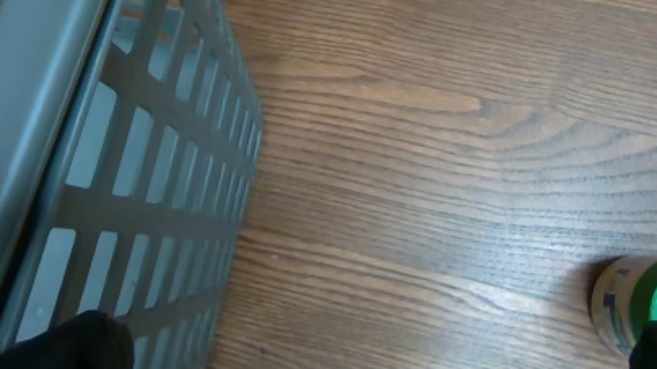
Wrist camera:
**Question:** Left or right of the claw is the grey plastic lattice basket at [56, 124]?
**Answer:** left

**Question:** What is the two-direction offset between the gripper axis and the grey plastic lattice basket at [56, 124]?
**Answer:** left 5.0 centimeters, up 4.0 centimeters

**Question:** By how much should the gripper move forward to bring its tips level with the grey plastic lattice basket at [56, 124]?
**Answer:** 0.8 centimeters

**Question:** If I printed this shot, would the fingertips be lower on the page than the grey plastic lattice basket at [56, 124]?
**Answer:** yes

